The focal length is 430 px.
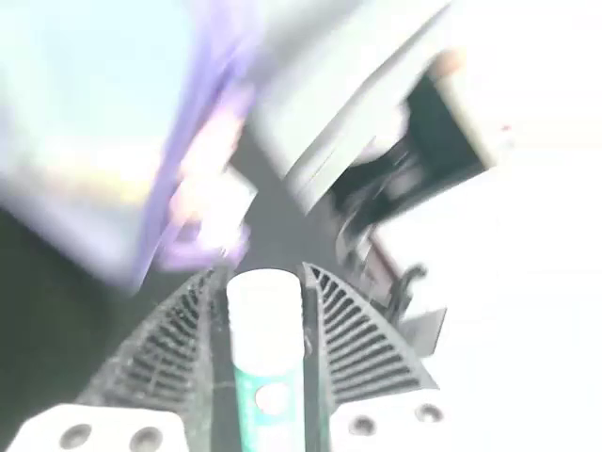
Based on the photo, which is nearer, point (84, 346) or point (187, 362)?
point (187, 362)

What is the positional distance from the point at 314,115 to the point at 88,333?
1.332ft

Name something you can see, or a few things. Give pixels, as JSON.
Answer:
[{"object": "pouch", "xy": [114, 141]}, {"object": "green label", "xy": [246, 409]}]

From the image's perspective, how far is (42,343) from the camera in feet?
0.86

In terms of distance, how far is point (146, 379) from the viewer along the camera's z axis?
0.287ft

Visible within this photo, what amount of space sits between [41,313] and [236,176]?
0.24 metres

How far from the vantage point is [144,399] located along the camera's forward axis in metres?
0.08

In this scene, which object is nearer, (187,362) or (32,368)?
(187,362)

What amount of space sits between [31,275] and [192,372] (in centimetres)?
23.6

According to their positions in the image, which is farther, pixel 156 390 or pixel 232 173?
pixel 232 173

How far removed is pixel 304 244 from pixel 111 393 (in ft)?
1.33

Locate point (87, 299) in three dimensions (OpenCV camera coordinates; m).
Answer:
(-0.142, 0.053, 0.293)

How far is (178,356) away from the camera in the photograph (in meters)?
0.09

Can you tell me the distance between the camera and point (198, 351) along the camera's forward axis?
9.6 centimetres

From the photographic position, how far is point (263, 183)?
49.0 centimetres

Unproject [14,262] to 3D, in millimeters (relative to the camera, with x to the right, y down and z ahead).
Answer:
(-178, 25, 272)

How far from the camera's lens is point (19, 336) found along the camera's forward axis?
0.25 m

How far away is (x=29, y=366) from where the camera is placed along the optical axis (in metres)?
0.25
